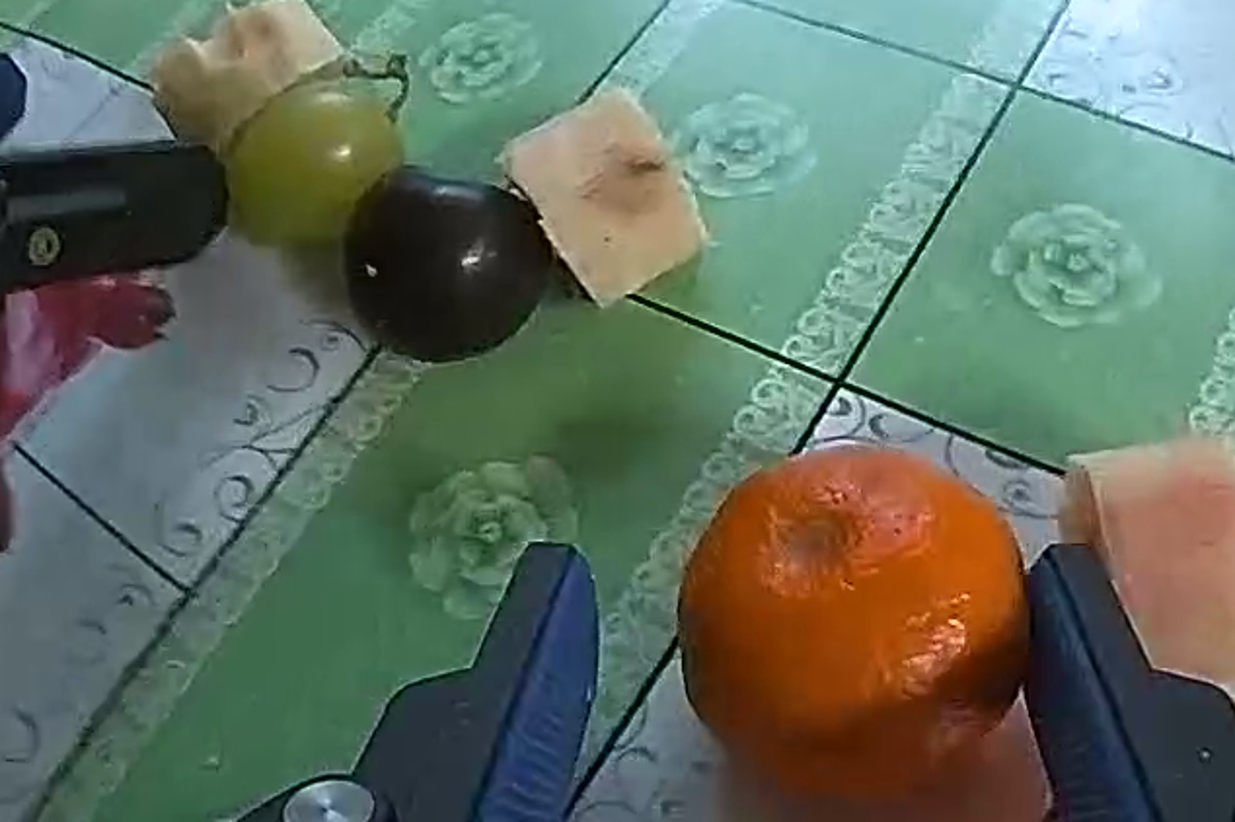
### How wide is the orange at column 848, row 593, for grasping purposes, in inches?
1.3 in

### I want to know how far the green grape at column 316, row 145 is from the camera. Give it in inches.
6.5 in

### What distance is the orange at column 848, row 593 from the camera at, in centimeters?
10.3 cm

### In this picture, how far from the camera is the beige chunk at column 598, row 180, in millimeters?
150 mm

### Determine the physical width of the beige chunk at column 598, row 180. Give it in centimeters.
1.8 cm

